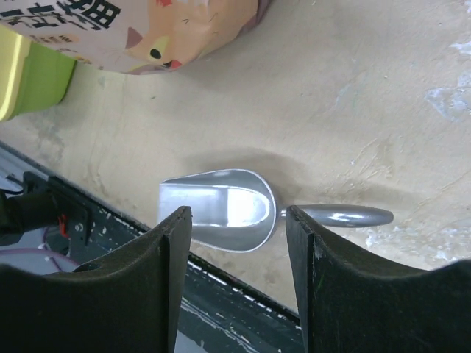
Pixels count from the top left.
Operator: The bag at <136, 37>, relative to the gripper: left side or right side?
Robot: left
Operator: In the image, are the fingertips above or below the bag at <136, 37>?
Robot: below
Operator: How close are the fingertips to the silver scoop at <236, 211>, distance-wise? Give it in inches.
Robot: about 7.4 inches
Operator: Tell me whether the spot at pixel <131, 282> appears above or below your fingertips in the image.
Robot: below
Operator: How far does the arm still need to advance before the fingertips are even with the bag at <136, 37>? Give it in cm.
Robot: about 12.2 centimeters
